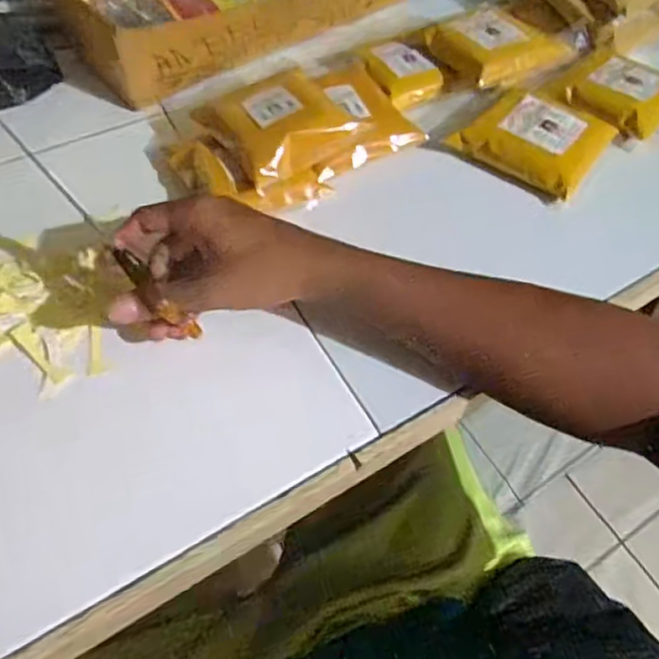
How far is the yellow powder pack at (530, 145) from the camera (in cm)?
57.2
